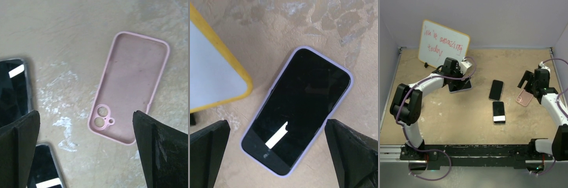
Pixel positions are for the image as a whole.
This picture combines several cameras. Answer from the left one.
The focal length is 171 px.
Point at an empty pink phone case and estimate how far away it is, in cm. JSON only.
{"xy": [132, 82], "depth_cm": 24.3}
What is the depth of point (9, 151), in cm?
9.2
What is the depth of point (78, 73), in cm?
26.2
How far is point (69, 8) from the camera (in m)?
0.255
